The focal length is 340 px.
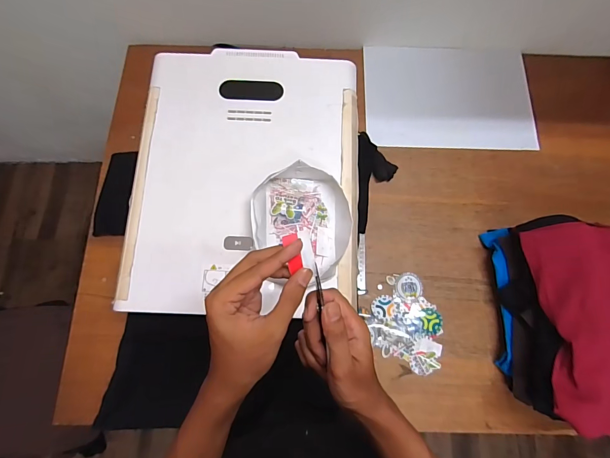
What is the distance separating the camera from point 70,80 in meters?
1.63

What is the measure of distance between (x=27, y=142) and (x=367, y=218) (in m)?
1.82

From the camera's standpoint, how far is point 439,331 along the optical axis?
0.71m

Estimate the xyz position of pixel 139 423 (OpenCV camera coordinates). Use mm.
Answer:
(-331, 389, 678)

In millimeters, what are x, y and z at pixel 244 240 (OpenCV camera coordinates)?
(-104, 19, 589)

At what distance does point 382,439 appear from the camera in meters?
0.35

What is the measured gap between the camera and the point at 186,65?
67.4 centimetres

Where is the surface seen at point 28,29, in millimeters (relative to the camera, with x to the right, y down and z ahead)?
(-1202, -864, 1473)

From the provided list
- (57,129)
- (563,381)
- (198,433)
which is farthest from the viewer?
(57,129)

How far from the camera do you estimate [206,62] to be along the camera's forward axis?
0.68m

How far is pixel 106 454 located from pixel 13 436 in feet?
1.21

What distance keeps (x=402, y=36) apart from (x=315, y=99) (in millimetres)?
553

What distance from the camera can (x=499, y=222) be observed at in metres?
0.79

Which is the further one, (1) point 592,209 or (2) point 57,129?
(2) point 57,129

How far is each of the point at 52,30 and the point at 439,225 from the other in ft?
6.00

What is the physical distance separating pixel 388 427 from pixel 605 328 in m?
0.48

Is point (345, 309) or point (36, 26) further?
point (36, 26)

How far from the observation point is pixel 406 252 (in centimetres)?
76.6

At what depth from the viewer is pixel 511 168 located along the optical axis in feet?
2.69

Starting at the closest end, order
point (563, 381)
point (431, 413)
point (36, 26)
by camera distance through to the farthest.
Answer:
point (563, 381)
point (431, 413)
point (36, 26)

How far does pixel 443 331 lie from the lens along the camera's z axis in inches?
28.27

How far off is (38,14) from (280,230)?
168.4cm

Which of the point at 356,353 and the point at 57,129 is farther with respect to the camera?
the point at 57,129
